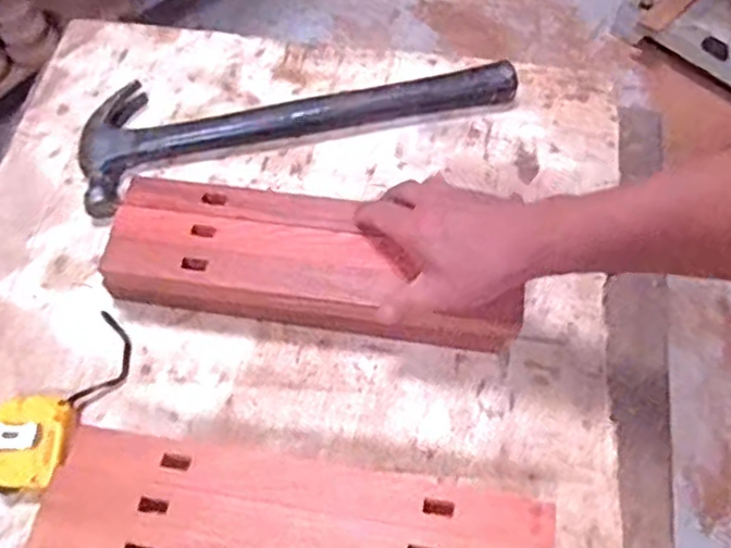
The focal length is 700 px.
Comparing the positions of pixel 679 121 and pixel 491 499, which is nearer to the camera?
pixel 491 499

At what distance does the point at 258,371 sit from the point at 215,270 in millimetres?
90

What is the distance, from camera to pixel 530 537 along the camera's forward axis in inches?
17.52

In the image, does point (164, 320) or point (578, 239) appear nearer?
point (578, 239)

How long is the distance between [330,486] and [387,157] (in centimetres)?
31.6

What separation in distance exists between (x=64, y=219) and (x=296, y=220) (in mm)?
232

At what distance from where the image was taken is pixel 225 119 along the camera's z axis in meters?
0.659

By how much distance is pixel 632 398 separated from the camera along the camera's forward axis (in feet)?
1.868

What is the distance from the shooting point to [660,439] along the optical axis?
1.828 feet

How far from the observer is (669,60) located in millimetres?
1602

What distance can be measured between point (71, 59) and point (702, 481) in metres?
1.169

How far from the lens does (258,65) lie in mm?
714

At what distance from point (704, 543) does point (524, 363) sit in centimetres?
82.7

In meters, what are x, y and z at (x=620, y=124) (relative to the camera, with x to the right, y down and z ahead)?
(0.247, -0.145, 0.678)

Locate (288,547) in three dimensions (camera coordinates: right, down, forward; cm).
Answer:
(-4.9, 17.4, 44.7)

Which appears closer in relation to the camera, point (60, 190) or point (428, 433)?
point (428, 433)

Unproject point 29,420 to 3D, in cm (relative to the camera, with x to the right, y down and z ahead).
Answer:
(-25.1, 11.0, 52.5)

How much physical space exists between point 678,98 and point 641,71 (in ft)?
0.343

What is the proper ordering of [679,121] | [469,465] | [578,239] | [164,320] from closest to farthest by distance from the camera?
[578,239], [469,465], [164,320], [679,121]

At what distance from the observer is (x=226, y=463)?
47.4 centimetres

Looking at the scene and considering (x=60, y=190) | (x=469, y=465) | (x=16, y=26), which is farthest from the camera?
(x=16, y=26)

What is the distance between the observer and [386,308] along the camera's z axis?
19.68 inches

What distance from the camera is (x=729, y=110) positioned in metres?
1.530
